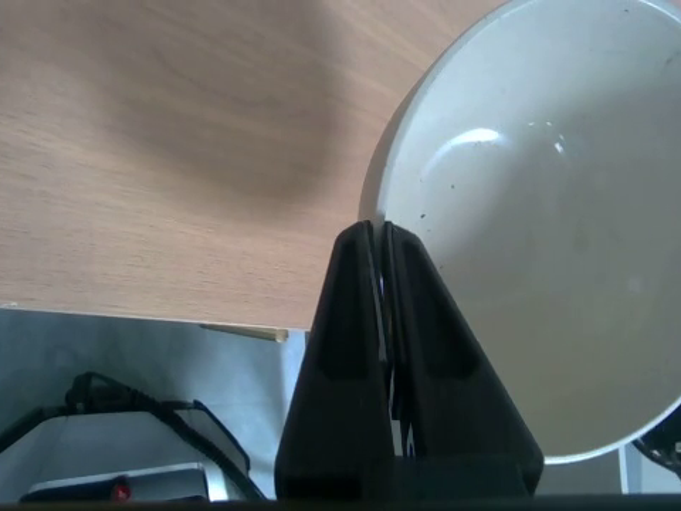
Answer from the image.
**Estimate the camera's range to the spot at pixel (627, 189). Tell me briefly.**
The distance between the lens and the spot at pixel (627, 189) is 18.4 centimetres.

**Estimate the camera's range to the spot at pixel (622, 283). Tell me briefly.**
The distance between the lens and the spot at pixel (622, 283) is 18.6 centimetres.

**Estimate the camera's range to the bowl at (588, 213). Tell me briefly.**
The distance between the lens and the bowl at (588, 213) is 19.2 centimetres.

